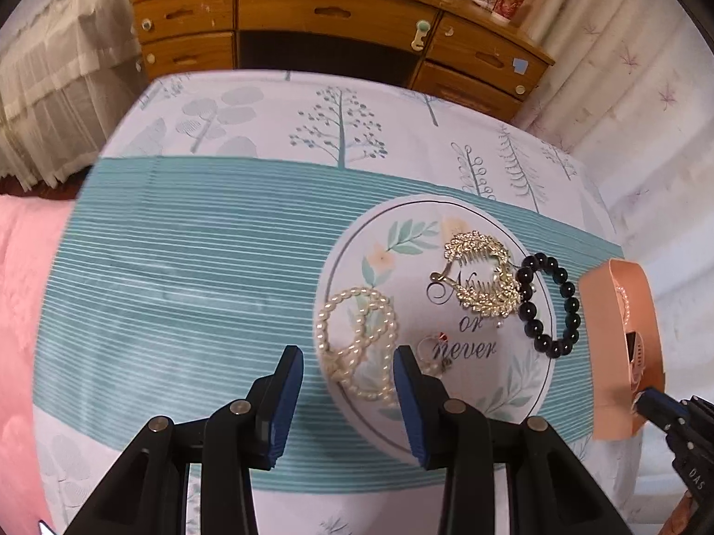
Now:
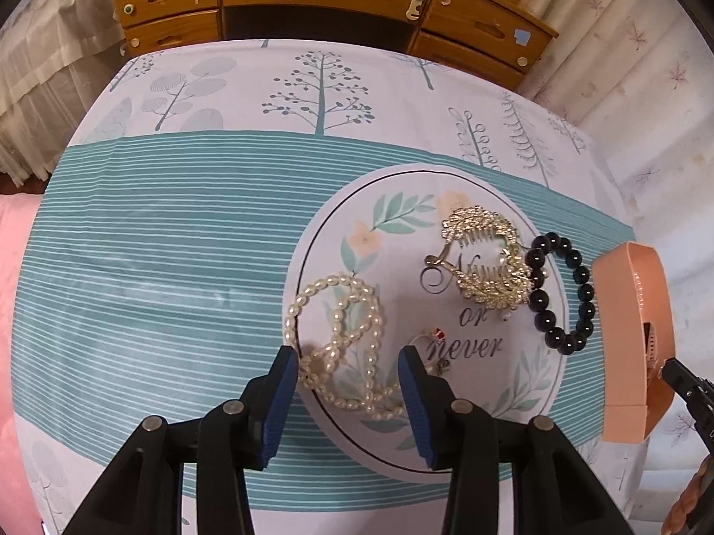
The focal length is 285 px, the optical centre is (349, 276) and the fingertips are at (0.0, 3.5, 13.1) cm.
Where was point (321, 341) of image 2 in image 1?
[346, 341]
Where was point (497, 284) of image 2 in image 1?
[491, 296]
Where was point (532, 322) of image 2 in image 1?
[522, 330]
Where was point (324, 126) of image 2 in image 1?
[345, 159]
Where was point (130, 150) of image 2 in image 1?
[169, 168]
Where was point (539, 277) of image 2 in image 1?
[528, 291]
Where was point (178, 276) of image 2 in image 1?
[221, 284]
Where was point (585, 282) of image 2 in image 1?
[571, 295]
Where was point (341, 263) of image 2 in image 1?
[362, 277]
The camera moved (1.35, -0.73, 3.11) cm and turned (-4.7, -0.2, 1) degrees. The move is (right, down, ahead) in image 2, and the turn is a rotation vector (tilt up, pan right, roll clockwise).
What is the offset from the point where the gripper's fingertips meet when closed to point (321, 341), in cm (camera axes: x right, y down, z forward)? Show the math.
In image 1: (346, 341)
Lens distortion: small
With the camera's turn undone = (346, 341) rotated by (4.7, 0.2, -1) degrees = (348, 317)
Disparity in x = 348 - 321 = 27 px
Pixels from centre = 348 - 349 = -1 px
Depth = (focal length · move right - pixels from centre · move ahead) / disparity = (285 · 1.35 - (-1) · 3.11) / 27 = (384.75 - (-3.11)) / 27 = 387.86 / 27 = 14.4 cm
Right of the camera = (x - centre x) · depth / focal length = (321 - 349) · 14.4 / 285 = -1.4 cm
Down from the camera = (y - centre y) · depth / focal length = (341 - 276) · 14.4 / 285 = 3.3 cm
Offset = (right, down, depth) - fingertips = (-1.4, 3.3, 14.4) - (0.0, 3.5, 13.1) = (-1.4, -0.2, 1.3) cm
Between the fingers? maybe
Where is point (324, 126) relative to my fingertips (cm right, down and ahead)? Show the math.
In image 1: (345, 159)
Lens distortion: too large to triangulate
Depth ≈ 18.2 cm
Right of the camera ≈ -1.7 cm
Down from the camera ≈ -10.7 cm
Offset = (right, down, depth) - fingertips = (-1.7, -10.7, 18.2) - (0.0, 3.5, 13.1) = (-1.7, -14.2, 5.1) cm
Between the fingers? no
